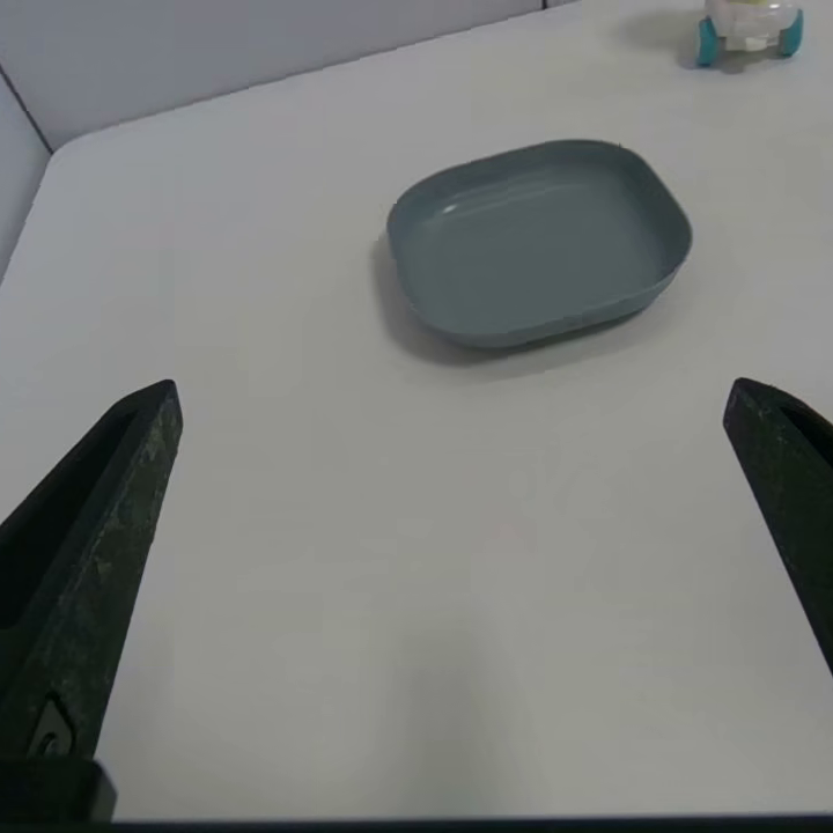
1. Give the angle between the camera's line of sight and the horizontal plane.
About 48°.
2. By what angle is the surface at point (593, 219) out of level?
About 3°.
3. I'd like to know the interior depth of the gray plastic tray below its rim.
About 1.7 cm.
